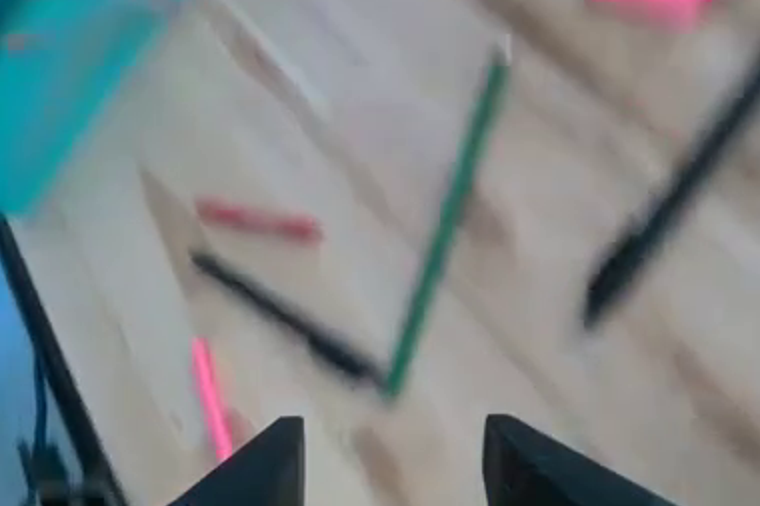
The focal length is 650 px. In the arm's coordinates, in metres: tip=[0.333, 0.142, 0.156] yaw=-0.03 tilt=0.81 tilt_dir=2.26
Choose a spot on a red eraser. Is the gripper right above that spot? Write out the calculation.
Red eraser: pixel (663, 1)
Where the gripper would land: (618, 462)
Offset right in the picture ≈ 0.033 m
Offset up in the picture ≈ 0.177 m
Picture right, in the arm's axes = (cos(yaw), sin(yaw)) = (cos(-0.03), sin(-0.03)) = (1.000, -0.030)
Picture up, in the arm's axes = (-sin(yaw), cos(yaw)) = (0.030, 1.000)
Move = offset right × picture right + offset up × picture up = 0.033 × (1.000, -0.030) + 0.177 × (0.030, 1.000) = (0.038, 0.176) m
Goal = tip + move = (0.333, 0.142) + (0.038, 0.176) = (0.371, 0.318) m
Length of the move = √(0.038² + 0.176²) = 0.180 m
Lined up (within 0.02 m)? 0.180 ≥ 0.02, so no
